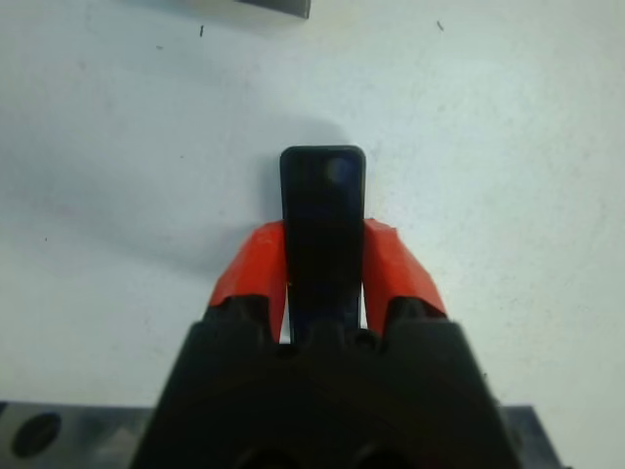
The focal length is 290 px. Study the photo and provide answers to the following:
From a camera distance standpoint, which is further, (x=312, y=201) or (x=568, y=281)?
(x=568, y=281)

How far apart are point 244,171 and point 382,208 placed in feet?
0.177

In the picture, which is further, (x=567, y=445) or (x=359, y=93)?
(x=567, y=445)

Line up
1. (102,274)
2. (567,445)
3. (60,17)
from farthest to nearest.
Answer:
(567,445), (102,274), (60,17)

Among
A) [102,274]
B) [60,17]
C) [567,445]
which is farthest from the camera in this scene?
[567,445]

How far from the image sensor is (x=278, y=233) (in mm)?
104

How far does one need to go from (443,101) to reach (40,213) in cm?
15.1

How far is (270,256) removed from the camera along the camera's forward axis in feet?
0.298

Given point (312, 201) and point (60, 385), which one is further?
point (60, 385)

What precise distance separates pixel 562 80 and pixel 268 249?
0.121 metres

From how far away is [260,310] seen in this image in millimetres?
70

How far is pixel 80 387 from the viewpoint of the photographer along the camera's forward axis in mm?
132

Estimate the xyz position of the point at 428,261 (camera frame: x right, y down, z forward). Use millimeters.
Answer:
(45, 3, 124)

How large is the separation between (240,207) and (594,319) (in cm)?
17.7

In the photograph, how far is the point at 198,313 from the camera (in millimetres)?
124

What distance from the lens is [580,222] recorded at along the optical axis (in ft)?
0.405

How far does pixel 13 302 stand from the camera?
4.56 inches

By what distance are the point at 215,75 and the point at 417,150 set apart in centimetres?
7.4

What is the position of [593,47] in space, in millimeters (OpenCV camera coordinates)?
(97, -74, 100)

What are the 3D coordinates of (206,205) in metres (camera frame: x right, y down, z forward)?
(-0.043, -0.018, 0.109)

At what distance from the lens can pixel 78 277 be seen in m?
0.115

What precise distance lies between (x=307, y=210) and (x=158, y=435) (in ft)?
0.248

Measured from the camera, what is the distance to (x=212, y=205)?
10.9 cm
